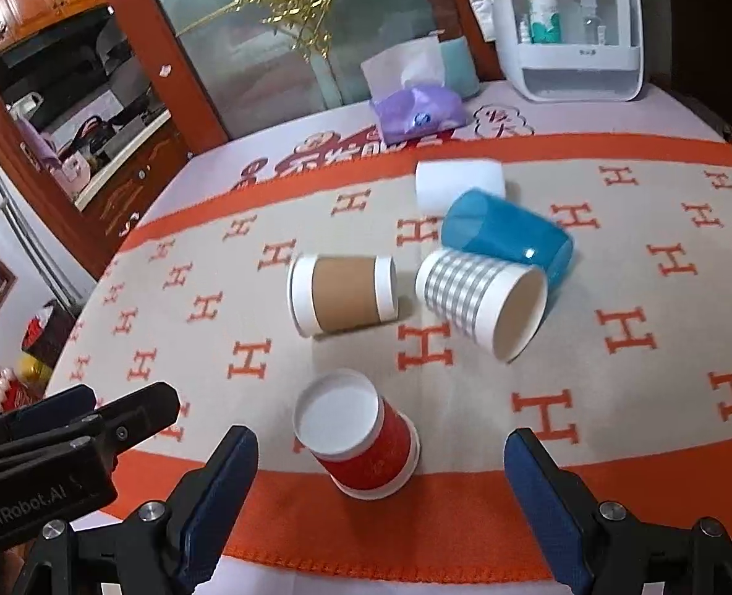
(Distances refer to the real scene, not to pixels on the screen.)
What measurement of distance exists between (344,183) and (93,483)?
20.11 inches

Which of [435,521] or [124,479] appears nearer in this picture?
[435,521]

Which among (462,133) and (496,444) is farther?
(462,133)

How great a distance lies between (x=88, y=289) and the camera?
130.3 cm

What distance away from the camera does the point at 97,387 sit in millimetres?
427

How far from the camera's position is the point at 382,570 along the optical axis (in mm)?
208

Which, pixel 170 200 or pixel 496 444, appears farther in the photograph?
pixel 170 200

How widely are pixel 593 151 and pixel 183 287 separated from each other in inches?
24.05

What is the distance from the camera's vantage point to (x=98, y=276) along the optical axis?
4.182ft

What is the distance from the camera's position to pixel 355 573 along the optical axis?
0.211m

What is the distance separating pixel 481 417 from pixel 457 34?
26.00 inches

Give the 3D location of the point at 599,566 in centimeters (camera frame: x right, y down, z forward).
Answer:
(5.0, 5.6, 5.4)

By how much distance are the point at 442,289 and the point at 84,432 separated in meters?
0.250

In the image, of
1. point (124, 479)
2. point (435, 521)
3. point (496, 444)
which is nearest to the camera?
point (435, 521)

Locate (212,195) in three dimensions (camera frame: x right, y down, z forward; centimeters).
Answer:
(-29.6, -20.1, 67.5)

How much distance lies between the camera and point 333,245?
0.446 metres

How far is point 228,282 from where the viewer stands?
1.529 ft

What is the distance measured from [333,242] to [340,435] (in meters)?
0.284

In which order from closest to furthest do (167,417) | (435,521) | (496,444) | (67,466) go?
1. (67,466)
2. (167,417)
3. (435,521)
4. (496,444)

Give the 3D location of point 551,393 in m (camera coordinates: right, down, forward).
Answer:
(0.141, 0.070, 0.256)

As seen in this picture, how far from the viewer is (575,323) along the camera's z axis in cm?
28.6

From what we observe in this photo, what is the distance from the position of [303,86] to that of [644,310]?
84.0 cm

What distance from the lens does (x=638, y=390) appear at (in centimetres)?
23.0
